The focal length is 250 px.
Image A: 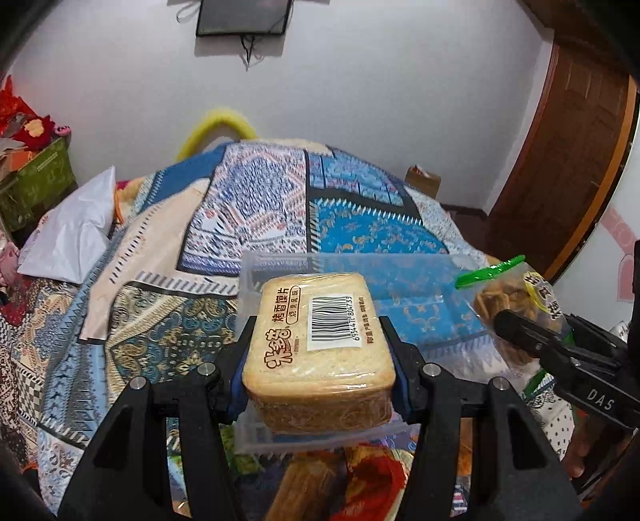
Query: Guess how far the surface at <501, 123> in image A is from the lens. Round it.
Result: 125 centimeters.
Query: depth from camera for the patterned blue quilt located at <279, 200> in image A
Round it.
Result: 37 centimeters.
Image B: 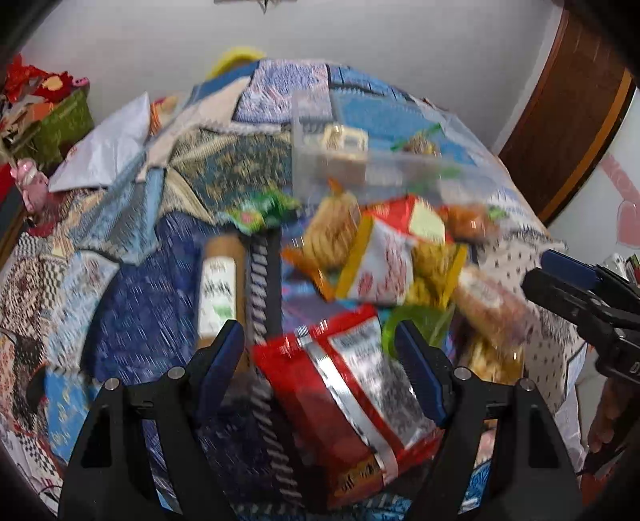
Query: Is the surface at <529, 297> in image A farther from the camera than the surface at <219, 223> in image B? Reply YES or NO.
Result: NO.
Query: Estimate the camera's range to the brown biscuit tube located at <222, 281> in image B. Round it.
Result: 16 centimeters.
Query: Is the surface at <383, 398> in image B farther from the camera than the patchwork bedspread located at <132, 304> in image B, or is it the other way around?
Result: The patchwork bedspread located at <132, 304> in image B.
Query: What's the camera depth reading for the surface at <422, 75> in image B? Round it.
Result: 113 centimeters.
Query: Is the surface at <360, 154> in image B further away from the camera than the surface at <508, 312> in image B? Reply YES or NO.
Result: YES.
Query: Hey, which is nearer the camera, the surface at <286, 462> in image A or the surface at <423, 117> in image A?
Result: The surface at <286, 462> in image A.
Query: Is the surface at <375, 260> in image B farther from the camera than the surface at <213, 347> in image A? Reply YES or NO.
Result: NO.
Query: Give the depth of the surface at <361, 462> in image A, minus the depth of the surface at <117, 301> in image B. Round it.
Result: -4 centimeters.
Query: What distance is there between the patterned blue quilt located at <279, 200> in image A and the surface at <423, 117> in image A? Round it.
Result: 129 centimeters.
